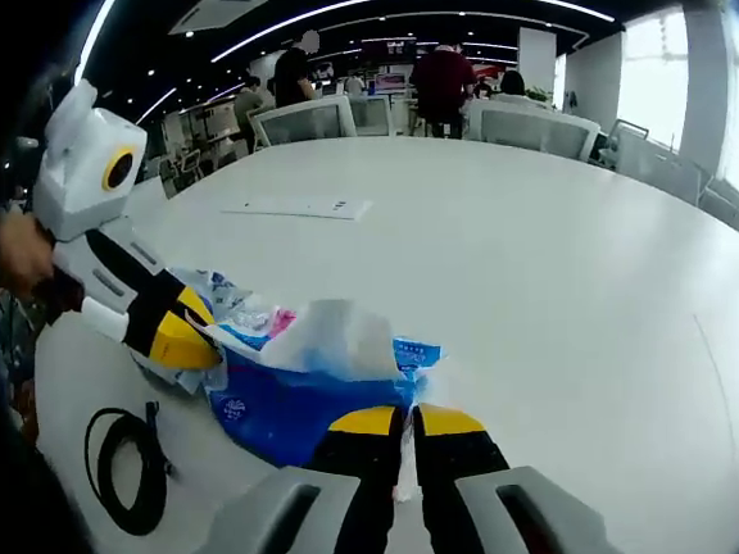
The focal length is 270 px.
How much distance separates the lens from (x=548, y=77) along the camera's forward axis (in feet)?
10.637

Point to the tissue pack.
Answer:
(302, 382)

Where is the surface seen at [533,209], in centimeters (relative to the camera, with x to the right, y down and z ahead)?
(24.4, -10.5, 34.8)

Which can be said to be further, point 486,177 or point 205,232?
point 486,177

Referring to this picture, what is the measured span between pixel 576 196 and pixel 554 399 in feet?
1.437

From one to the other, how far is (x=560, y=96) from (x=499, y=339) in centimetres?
609.7

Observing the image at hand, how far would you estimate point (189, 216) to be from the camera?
1.646 ft

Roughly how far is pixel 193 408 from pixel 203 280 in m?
0.157

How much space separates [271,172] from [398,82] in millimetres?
2942

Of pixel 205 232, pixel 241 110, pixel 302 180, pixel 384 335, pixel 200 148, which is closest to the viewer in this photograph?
pixel 384 335

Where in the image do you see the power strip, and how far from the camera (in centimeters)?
(297, 208), 41.6 centimeters

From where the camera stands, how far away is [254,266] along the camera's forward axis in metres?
0.300

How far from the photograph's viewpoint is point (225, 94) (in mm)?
4003

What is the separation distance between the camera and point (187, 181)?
3.598 m

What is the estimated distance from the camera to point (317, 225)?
35.8 centimetres

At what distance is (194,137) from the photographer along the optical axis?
3.766 meters

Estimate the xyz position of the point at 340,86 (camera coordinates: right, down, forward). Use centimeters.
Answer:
(-48.8, -266.4, 311.6)

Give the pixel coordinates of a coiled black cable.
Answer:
[122, 466]

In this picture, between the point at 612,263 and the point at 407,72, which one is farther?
the point at 407,72

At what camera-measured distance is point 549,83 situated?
130.01 inches
